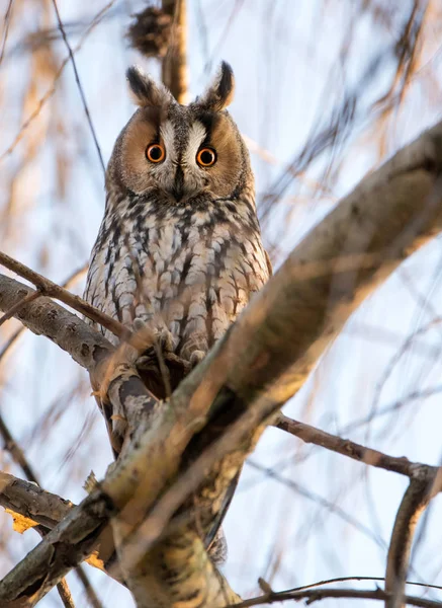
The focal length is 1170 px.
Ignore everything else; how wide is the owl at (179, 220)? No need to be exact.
112 millimetres
